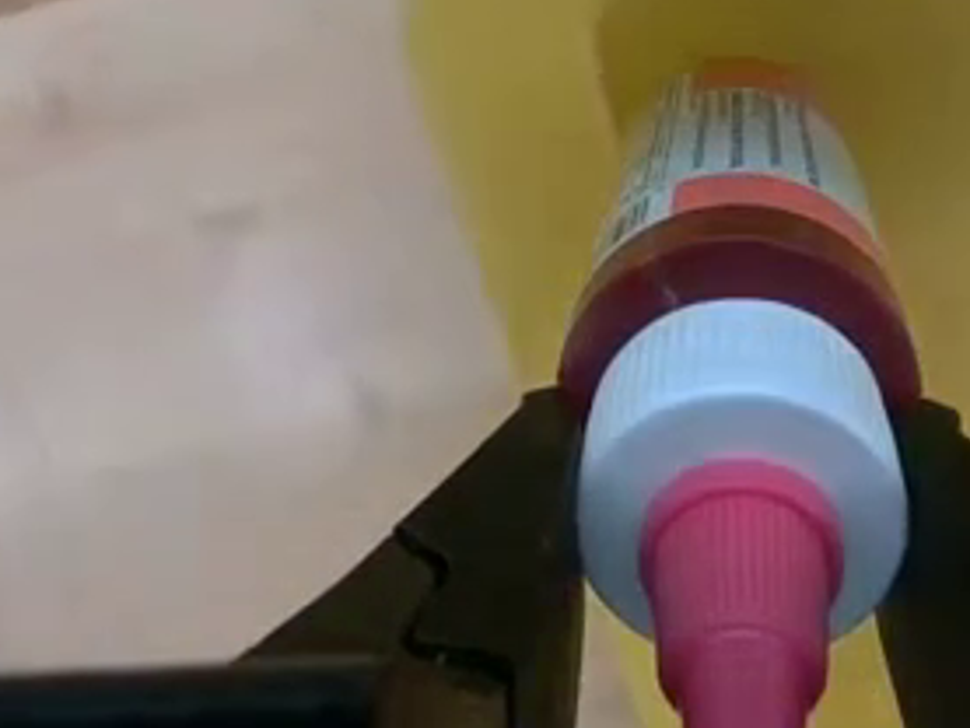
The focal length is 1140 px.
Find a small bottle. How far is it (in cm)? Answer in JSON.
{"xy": [737, 355], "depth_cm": 9.1}
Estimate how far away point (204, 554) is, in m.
0.228
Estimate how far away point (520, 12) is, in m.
0.199
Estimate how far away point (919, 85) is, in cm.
20.3
